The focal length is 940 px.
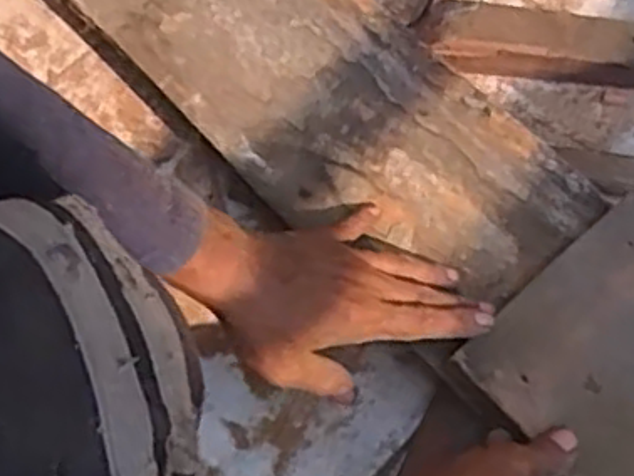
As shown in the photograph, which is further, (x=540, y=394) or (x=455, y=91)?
(x=455, y=91)

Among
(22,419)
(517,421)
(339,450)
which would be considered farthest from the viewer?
(339,450)

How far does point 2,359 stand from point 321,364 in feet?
0.95

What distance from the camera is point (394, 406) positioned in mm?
644

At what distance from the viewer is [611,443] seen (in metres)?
0.55

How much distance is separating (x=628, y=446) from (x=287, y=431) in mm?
224

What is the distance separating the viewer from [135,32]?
0.67 m

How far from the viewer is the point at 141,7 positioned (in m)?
0.68

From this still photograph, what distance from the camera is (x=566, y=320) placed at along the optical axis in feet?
1.88

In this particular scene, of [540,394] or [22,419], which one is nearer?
[22,419]

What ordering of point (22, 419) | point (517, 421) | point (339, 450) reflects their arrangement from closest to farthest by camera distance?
point (22, 419)
point (517, 421)
point (339, 450)

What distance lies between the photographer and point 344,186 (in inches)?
24.90

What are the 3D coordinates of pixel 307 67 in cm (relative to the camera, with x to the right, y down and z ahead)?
(-0.7, -12.2, 66.6)

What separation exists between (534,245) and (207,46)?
27.0 centimetres

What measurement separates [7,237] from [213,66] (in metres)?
0.38

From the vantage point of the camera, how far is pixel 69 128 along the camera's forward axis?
1.458 feet

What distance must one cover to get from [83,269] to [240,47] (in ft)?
1.28

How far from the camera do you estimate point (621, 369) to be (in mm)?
565

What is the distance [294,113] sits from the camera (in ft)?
2.14

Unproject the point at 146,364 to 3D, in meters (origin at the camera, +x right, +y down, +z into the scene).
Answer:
(-0.054, 0.040, 0.311)

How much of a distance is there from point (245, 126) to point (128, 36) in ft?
0.37

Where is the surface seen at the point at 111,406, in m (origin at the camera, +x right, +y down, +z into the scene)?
(-0.063, 0.051, 0.297)

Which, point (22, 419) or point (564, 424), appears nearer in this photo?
point (22, 419)
